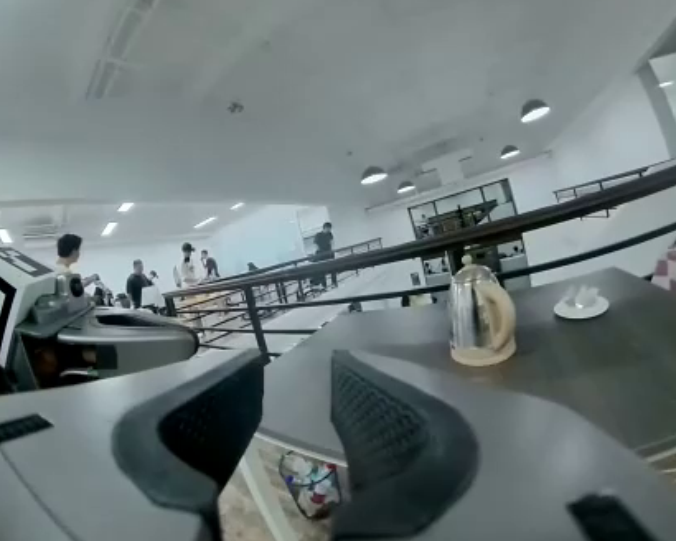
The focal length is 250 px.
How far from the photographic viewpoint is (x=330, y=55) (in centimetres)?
264.6

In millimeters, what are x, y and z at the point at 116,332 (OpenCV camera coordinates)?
(-157, 51, 138)

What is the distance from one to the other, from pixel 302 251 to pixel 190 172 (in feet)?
10.330

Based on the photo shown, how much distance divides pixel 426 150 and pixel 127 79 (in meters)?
6.491

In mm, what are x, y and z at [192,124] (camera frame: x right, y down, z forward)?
(-2058, -2064, 2787)

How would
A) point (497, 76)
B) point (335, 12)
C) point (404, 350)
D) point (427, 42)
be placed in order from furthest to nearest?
point (497, 76) > point (427, 42) > point (335, 12) > point (404, 350)

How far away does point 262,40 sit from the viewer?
2.091 meters

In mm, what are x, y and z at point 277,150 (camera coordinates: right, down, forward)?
(-1092, -2228, 4199)

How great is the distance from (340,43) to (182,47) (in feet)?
6.581

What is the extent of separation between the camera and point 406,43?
8.784 ft

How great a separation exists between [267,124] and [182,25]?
7.313 ft

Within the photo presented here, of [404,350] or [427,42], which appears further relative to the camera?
[427,42]

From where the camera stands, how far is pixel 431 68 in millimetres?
3244

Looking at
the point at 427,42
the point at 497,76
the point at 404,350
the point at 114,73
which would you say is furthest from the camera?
the point at 497,76

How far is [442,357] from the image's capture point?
641mm

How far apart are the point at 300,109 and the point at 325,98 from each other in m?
0.459

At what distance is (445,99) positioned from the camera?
4.158 m

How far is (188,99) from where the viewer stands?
8.382 feet

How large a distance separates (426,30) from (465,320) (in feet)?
12.979

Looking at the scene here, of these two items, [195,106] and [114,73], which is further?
[195,106]

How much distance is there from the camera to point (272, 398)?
615mm

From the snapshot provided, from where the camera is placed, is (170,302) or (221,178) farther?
(221,178)

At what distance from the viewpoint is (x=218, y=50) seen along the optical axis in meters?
1.991
